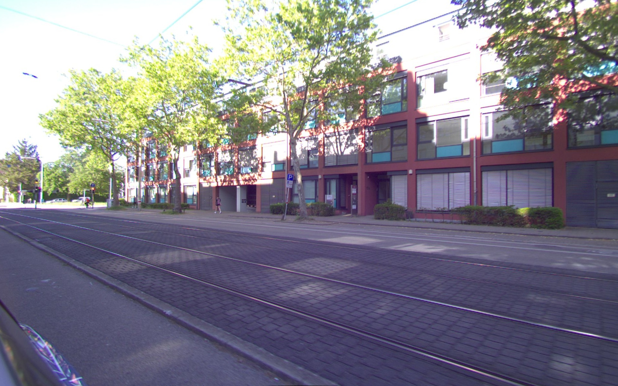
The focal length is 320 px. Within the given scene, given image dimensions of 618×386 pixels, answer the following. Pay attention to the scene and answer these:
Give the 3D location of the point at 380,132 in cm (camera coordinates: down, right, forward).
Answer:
(-452, 594, 2488)

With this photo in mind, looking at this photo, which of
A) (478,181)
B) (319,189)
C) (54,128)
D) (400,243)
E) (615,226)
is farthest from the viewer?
(54,128)

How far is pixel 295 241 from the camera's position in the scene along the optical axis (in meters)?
9.80

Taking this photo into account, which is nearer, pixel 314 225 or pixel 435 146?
pixel 314 225

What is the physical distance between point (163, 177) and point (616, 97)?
45.5 metres

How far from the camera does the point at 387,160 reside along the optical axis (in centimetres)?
2194

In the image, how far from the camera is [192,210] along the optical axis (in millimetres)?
37271

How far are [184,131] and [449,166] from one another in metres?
19.8

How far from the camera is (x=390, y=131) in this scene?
21.8m

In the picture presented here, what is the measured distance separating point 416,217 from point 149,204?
3629 centimetres

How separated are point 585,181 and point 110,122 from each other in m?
43.2

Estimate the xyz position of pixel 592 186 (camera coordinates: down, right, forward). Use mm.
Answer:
(-269, 13329, 14857)

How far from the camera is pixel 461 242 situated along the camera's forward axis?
35.1 feet

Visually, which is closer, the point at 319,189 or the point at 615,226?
the point at 615,226

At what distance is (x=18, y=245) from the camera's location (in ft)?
33.0

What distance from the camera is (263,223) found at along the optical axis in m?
19.4

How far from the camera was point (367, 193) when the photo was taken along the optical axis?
23.2 m

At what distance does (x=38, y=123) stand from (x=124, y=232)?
41.5 meters

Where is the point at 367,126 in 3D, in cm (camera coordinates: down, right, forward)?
(-452, 446, 2279)

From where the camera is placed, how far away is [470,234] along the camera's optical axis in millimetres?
13062

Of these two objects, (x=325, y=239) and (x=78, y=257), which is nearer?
(x=78, y=257)

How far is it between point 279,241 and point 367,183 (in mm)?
14567

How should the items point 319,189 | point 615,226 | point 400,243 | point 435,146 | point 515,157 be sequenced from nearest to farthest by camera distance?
1. point 400,243
2. point 615,226
3. point 515,157
4. point 435,146
5. point 319,189
